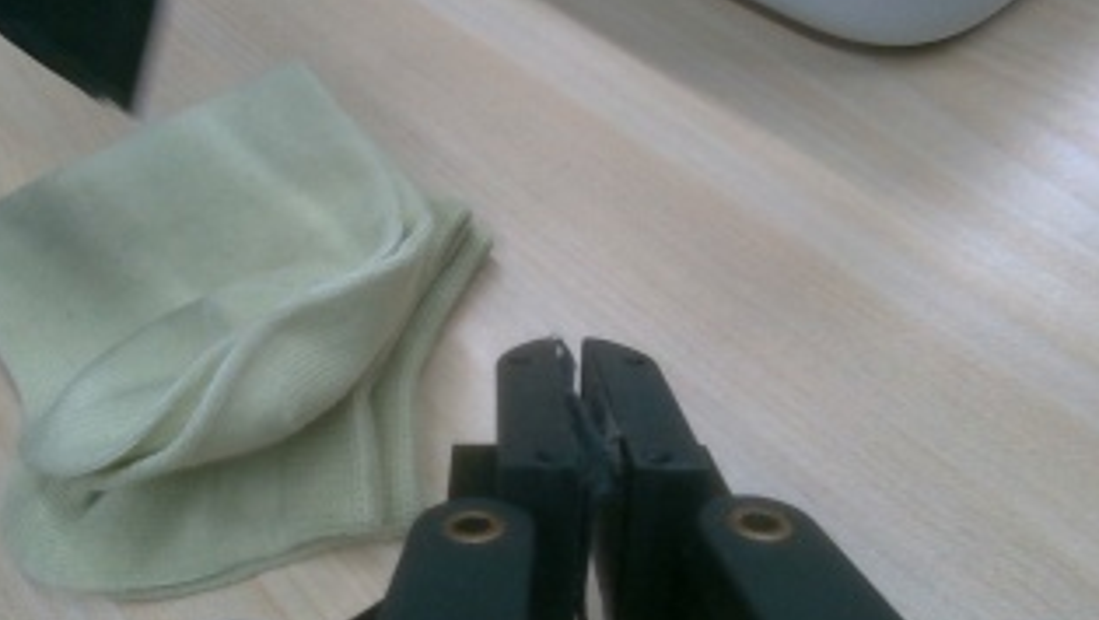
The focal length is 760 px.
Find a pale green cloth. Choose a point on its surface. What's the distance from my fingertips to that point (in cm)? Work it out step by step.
Where the fingertips would meet: at (559, 394), depth ≈ 11.2 cm
Pale green cloth: at (218, 446), depth ≈ 10.9 cm
Ahead = object depth − fingertip depth = 10.9 − 11.2 = -0.3 cm
Right of the fingertips ≈ -4.9 cm
Down from the fingertips ≈ 0.7 cm
Distance = √(ahead² + right² + down²) = √((-0.3)² + (-4.9)² + 0.7²) = 5.0 cm
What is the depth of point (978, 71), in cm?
17.4
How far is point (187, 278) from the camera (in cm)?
16.2
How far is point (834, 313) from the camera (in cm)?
14.5
